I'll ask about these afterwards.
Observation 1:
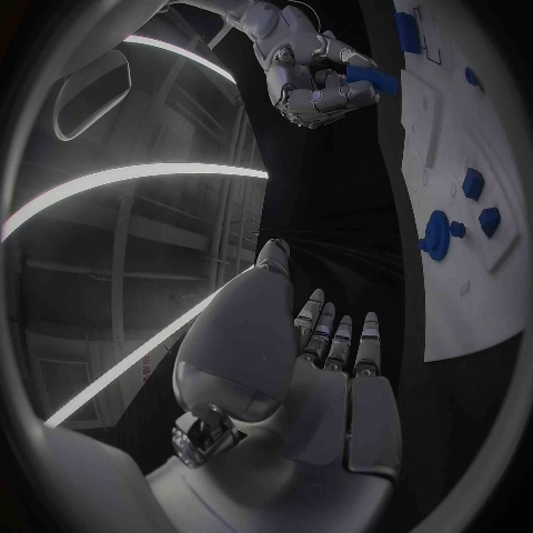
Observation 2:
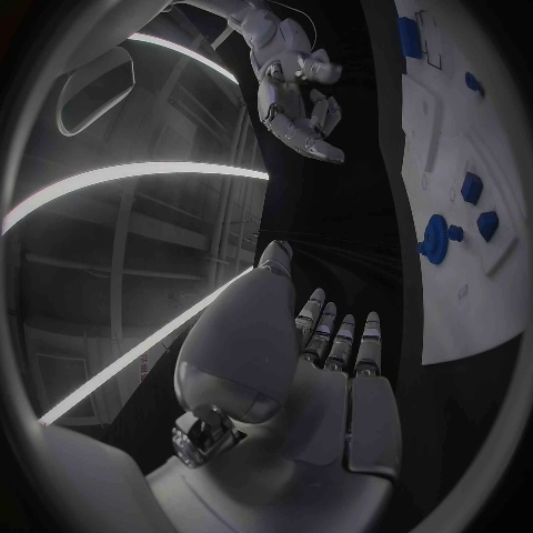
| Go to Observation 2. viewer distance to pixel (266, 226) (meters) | 1.54 |
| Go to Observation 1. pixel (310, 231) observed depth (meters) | 1.24 |
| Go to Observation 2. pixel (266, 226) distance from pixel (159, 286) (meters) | 1.64 |
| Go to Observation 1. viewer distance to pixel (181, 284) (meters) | 2.04 |
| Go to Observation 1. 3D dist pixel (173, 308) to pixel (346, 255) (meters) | 2.29 |
